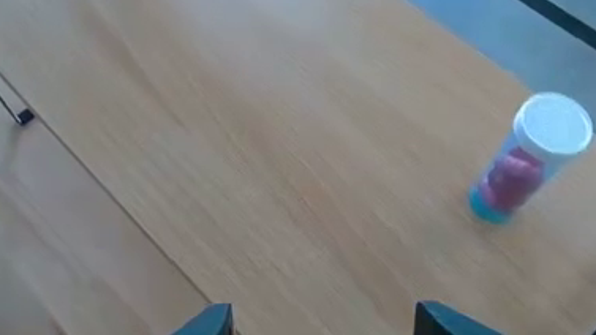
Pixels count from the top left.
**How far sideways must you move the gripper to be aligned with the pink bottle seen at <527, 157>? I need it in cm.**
Around 8.3 centimetres to the right.

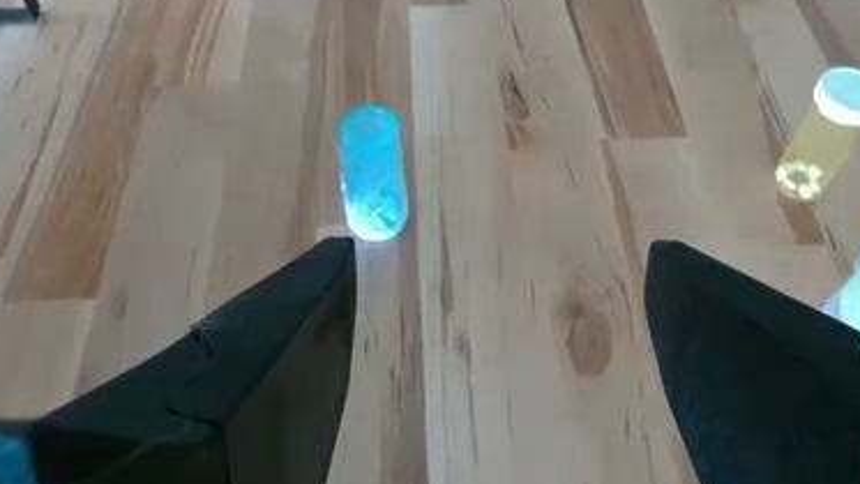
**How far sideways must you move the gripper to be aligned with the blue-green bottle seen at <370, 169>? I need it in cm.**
Around 4.0 centimetres to the left.

